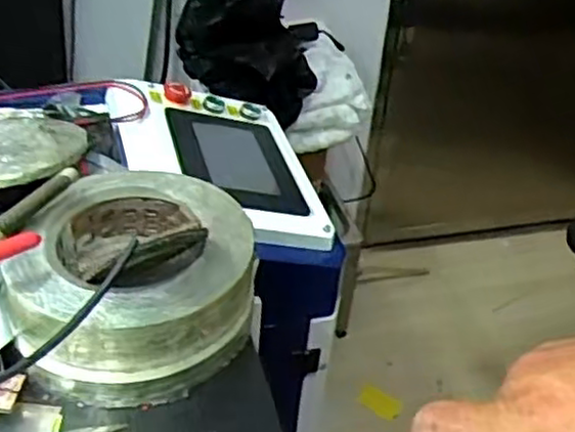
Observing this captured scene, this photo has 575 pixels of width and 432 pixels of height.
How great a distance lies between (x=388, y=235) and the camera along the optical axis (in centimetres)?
186.5

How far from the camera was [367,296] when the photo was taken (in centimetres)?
172.1

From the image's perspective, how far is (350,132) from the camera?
1347 mm

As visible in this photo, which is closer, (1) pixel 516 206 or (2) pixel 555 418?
(2) pixel 555 418

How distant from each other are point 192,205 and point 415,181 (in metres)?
1.224

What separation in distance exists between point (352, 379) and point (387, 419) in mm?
112

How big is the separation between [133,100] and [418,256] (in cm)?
104.9

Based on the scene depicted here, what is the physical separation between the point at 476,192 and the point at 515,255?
198 mm

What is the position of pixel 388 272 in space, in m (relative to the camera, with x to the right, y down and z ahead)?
(0.244, 0.137, 1.787)

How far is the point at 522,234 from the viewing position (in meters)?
1.950

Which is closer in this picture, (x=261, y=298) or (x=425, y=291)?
(x=261, y=298)

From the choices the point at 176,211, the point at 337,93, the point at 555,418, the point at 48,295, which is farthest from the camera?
the point at 337,93

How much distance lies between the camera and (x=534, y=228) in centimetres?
196.1

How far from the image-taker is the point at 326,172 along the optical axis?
1583 millimetres

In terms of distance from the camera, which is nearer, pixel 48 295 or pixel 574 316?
pixel 48 295

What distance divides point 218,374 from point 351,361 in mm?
1021

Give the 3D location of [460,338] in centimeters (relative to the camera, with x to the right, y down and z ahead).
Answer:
(39.4, 27.8, 168.1)

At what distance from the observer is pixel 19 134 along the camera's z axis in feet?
2.489

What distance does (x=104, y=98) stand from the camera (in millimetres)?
999

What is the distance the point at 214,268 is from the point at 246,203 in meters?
0.279

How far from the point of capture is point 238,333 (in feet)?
1.925

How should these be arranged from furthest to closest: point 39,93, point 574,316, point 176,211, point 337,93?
1. point 574,316
2. point 337,93
3. point 39,93
4. point 176,211

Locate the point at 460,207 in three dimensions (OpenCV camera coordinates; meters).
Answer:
(0.443, -0.022, 1.881)
